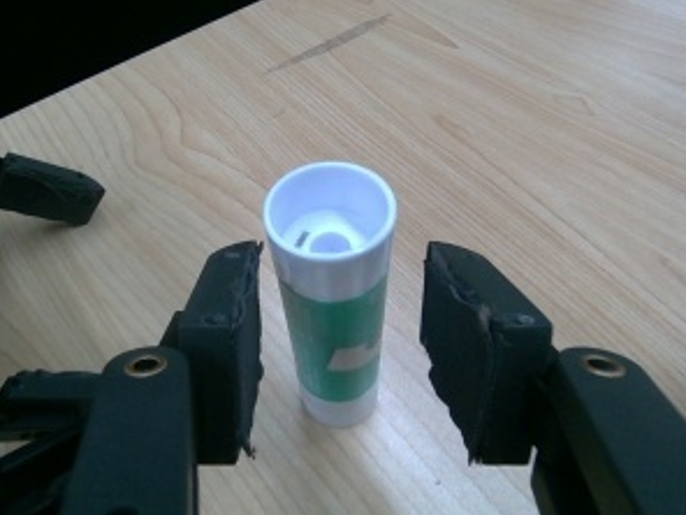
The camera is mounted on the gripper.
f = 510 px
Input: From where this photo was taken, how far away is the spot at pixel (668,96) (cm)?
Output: 26.0 cm
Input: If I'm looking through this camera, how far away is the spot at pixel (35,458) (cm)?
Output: 5.9 cm
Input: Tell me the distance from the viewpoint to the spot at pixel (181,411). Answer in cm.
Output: 5.9 cm
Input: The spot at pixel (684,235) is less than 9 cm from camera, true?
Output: no
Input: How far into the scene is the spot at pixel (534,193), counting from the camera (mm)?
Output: 224 mm
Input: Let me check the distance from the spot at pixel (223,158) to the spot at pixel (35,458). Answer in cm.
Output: 19.7 cm
